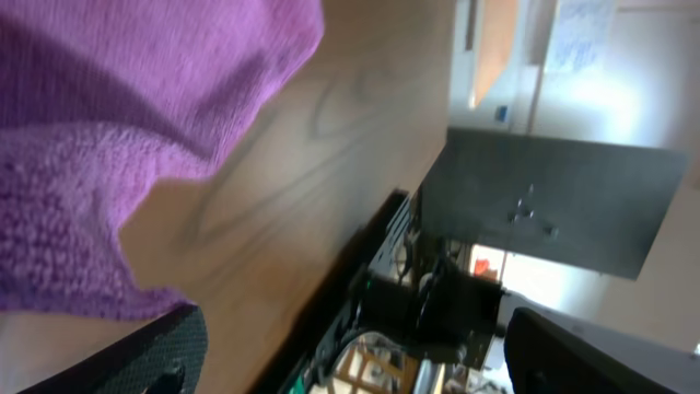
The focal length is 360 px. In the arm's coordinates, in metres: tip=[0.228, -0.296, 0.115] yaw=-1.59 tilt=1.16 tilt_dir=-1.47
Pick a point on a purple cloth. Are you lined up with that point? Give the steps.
Purple cloth: pixel (139, 78)
Spot straight below the gripper: (86, 242)
Offset right in the picture ≈ 0.041 m
Offset up in the picture ≈ 0.061 m
Picture right, in the arm's axes = (cos(yaw), sin(yaw)) = (cos(-1.59), sin(-1.59)) = (-0.019, -1.000)
Picture up, in the arm's axes = (-sin(yaw), cos(yaw)) = (1.000, -0.019)
Move = offset right · picture right + offset up · picture up = 0.041 · (-0.019, -1.000) + 0.061 · (1.000, -0.019) = (0.060, -0.042) m
New position = tip + move = (0.228, -0.296) + (0.060, -0.042) = (0.288, -0.338) m
Length of the move = √(0.060² + (-0.042)²) = 0.073 m
Lined up (within 0.02 m)? 0.073 ≥ 0.02, so no
